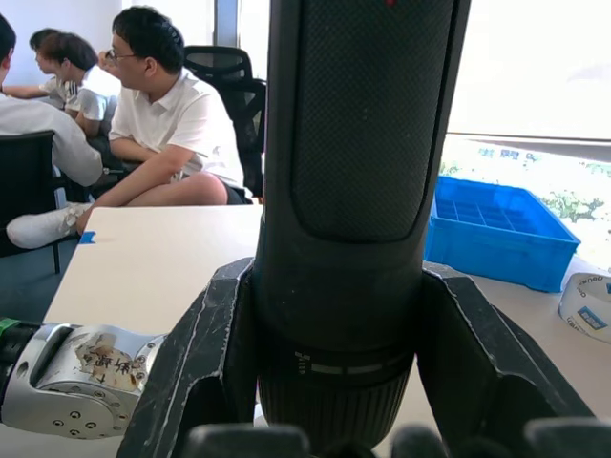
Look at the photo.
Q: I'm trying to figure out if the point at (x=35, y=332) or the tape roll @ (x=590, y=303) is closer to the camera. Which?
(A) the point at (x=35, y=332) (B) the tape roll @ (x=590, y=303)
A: (A)
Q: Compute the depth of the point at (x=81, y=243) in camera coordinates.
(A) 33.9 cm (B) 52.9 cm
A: (B)
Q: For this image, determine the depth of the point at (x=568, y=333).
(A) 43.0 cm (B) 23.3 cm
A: (A)
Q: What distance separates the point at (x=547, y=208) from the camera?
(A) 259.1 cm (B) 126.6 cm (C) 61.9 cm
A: (C)
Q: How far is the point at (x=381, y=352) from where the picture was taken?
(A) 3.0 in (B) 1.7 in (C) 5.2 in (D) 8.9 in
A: (A)
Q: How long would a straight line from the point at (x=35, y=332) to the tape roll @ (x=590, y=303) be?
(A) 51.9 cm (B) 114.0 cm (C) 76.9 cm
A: (A)
